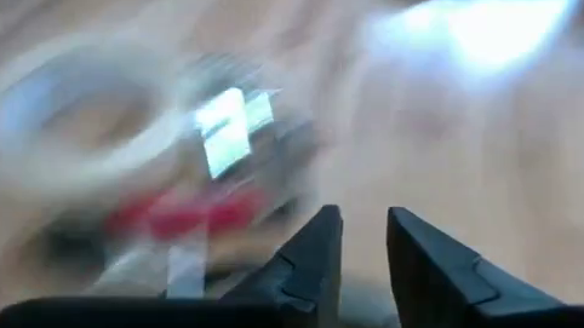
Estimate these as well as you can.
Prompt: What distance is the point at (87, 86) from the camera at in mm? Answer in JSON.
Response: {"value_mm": 254}

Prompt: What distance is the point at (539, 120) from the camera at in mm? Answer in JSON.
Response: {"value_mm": 338}

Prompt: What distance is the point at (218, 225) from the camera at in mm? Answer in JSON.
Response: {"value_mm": 235}

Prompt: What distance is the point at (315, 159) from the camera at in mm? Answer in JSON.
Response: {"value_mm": 279}

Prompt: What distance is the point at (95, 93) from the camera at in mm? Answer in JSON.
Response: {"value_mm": 261}

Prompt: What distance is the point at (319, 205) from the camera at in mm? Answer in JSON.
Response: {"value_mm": 258}

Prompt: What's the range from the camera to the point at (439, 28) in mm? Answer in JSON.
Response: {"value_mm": 399}

